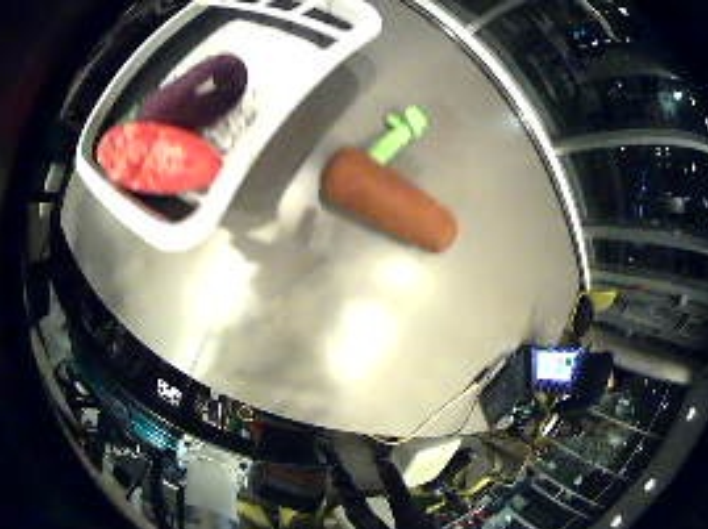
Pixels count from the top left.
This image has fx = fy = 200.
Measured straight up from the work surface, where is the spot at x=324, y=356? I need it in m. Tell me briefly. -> Relative to the work surface, the height of the spot at x=324, y=356 is 0.000 m.
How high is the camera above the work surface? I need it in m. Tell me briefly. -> The lens's height over the work surface is 0.294 m.
